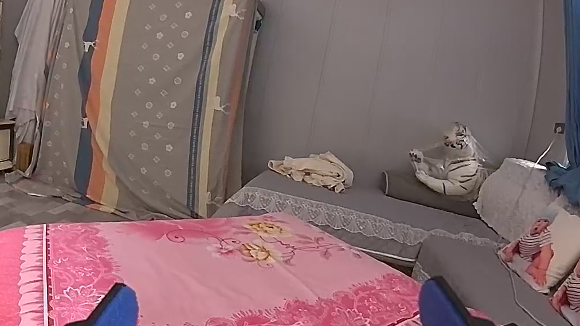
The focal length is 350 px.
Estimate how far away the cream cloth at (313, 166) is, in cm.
216.7
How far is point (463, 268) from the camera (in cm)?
116.8
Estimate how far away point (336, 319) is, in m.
0.505
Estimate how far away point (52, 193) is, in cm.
219.6
